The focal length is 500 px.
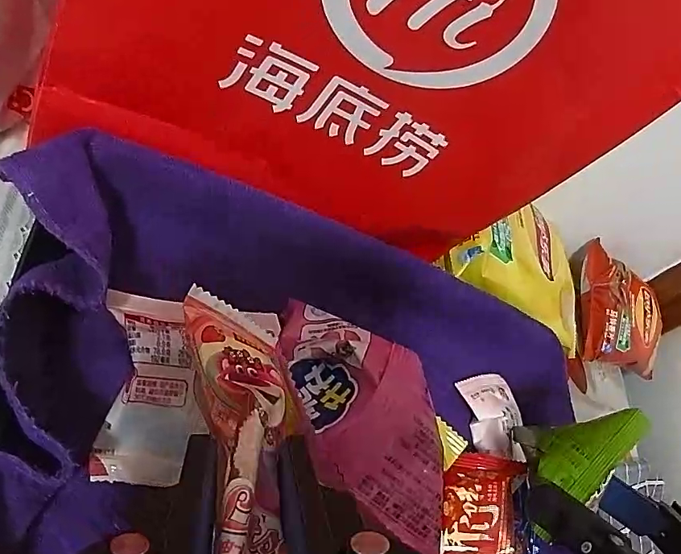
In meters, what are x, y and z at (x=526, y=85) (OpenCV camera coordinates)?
(0.077, -0.076, 0.179)

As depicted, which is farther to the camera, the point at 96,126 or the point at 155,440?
the point at 96,126

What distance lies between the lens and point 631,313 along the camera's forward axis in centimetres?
47.6

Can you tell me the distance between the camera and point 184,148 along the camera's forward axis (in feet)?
0.63

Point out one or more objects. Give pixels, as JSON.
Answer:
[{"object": "candy packet", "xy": [247, 478]}]

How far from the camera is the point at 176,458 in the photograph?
6.02 inches

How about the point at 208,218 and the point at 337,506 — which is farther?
the point at 208,218

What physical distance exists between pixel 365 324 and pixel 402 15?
15.6 centimetres

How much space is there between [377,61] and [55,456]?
6.62 inches

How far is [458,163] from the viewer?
0.21 meters

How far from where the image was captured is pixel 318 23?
154mm

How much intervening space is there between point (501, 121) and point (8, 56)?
0.692 feet

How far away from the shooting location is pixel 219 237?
214 millimetres

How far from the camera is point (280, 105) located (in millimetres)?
183

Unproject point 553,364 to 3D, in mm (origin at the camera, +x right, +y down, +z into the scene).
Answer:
(153, 57, 325)

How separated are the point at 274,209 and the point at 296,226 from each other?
1.4 cm

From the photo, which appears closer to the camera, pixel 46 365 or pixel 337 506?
pixel 337 506

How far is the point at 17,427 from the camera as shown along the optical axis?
11.2cm
